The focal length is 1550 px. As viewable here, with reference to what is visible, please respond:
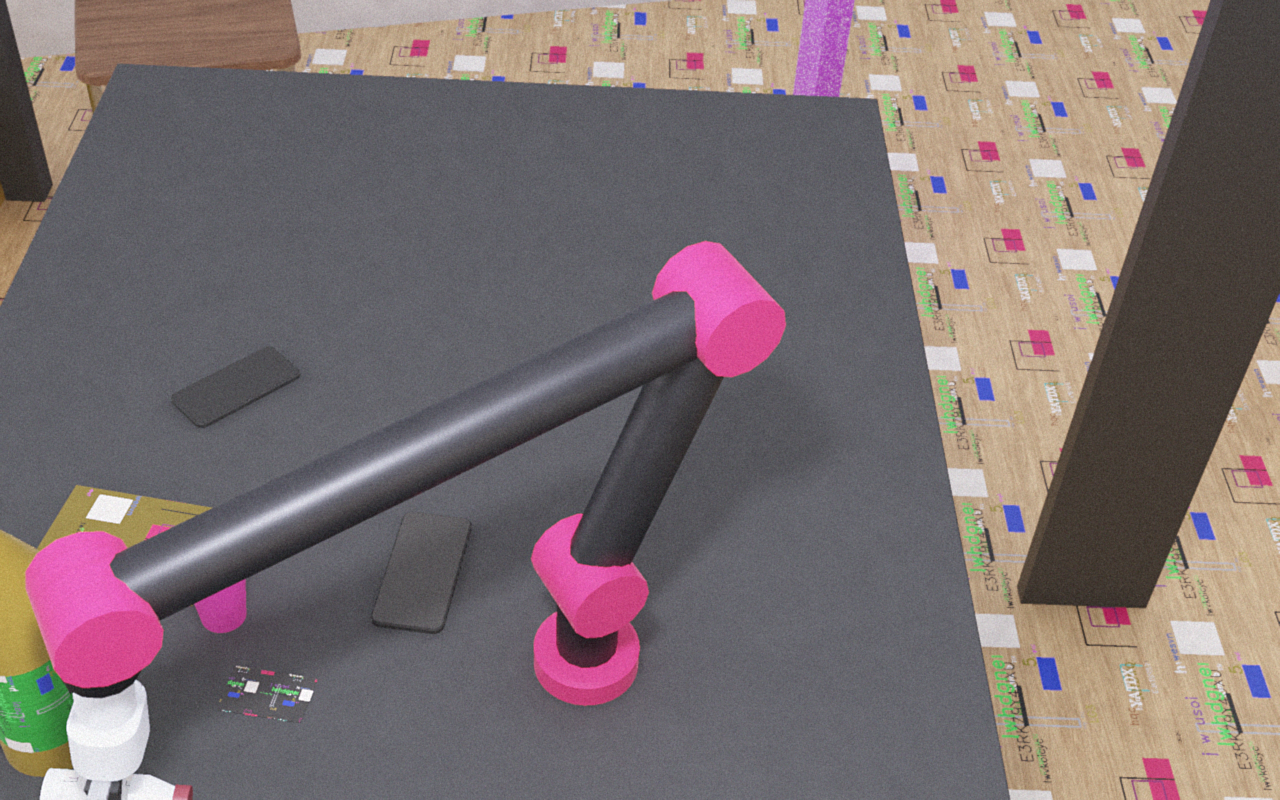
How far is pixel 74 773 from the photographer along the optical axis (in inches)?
52.61

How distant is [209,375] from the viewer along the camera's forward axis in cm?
185.8

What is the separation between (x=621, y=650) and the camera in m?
1.555

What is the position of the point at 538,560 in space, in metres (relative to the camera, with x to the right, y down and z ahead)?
(-0.097, 0.154, 1.487)

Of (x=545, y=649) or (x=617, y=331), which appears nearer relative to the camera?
(x=617, y=331)

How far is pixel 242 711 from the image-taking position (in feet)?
4.990

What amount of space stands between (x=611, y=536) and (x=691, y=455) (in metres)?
0.398

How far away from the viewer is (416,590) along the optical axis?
5.357 feet

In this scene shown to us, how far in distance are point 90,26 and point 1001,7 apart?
97.09 inches

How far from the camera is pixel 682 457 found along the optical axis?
1396mm

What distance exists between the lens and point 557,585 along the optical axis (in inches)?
57.53

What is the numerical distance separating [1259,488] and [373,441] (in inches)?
89.71

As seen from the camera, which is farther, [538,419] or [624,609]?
[624,609]

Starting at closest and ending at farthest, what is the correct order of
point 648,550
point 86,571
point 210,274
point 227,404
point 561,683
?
point 86,571
point 561,683
point 648,550
point 227,404
point 210,274

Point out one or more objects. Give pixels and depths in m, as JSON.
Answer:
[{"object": "phone", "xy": [235, 387], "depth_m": 1.845}]

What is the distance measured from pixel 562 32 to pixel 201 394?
252.6cm

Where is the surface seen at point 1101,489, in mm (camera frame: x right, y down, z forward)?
(762, 148, 2564)

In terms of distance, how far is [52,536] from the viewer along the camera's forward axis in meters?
1.652
